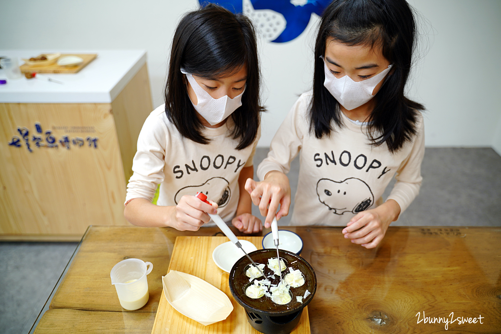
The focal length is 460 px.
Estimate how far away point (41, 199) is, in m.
1.72
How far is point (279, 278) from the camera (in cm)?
83.8
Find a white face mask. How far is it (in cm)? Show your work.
Position in the image: (351, 88)
Opposite edges: (325, 88), (380, 81)
Size in the image = √((380 − 325)² + (88 − 81)²) = 55 px
True size ≈ 11.9 cm
Depth = focal length × true size / size in the image = 460 × 11.9 / 55 = 99.5 cm
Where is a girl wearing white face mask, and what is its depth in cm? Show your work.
Position in the image: (202, 128)
Opposite edges: (180, 228), (226, 10)
Size in the image = √((226 − 180)² + (228 − 10)²) = 223 px
True size ≈ 50.6 cm
Depth = focal length × true size / size in the image = 460 × 50.6 / 223 = 104.4 cm
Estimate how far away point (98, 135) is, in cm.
159.8
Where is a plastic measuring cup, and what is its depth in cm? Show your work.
Position in the image: (132, 282)
Opposite edges: (130, 258), (132, 310)
Size in the image = √((132 − 130)² + (310 − 258)²) = 52 px
True size ≈ 9.8 cm
Depth = focal length × true size / size in the image = 460 × 9.8 / 52 = 86.7 cm
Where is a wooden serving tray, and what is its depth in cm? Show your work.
Position in the image: (58, 67)
Opposite edges: (21, 71), (95, 57)
Size in the image = √((95 − 21)² + (71 − 57)²) = 75 px
True size ≈ 27.3 cm
Depth = focal length × true size / size in the image = 460 × 27.3 / 75 = 167.4 cm
